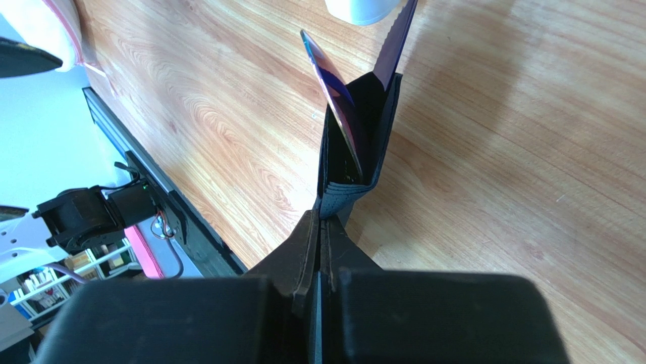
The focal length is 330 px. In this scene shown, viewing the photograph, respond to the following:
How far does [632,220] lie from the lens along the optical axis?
0.11m

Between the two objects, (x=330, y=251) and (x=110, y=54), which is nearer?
(x=330, y=251)

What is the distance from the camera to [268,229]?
1.016ft

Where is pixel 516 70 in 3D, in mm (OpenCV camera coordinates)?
(70, -39, 115)

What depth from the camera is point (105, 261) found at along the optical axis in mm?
3988

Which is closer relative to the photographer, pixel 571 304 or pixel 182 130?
pixel 571 304

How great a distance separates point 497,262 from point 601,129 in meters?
0.07

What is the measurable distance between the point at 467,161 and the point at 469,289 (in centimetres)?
12.1

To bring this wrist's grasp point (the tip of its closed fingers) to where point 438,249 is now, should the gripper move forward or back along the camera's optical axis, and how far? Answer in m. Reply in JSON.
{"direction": "forward", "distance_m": 0.023}

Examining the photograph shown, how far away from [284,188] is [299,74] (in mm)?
96

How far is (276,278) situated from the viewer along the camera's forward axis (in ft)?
0.25

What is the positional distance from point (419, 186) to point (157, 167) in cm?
47.2

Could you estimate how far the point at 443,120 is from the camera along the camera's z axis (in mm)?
142

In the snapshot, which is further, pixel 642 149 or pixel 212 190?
pixel 212 190

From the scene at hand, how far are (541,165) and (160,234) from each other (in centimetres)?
64.8

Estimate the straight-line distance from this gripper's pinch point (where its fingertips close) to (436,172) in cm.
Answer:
6.1

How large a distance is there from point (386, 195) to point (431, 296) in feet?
0.50

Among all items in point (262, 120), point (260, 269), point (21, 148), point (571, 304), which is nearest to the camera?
point (260, 269)

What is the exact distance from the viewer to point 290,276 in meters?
0.08

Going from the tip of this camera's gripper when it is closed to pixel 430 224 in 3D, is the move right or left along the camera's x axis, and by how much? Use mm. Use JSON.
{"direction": "right", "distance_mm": 59}

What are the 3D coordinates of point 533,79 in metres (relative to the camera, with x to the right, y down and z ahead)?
(0.075, -0.035, 0.112)

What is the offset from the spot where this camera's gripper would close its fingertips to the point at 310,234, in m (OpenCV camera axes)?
(-0.002, 0.002, -0.036)

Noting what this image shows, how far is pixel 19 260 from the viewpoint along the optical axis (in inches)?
16.36

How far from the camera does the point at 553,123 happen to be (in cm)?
11.3

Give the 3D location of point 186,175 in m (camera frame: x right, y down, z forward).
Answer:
(-0.170, -0.007, 0.419)

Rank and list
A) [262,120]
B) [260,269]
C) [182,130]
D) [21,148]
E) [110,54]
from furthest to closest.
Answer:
[21,148] > [110,54] > [182,130] > [262,120] > [260,269]

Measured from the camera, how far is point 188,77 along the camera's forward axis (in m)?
0.30
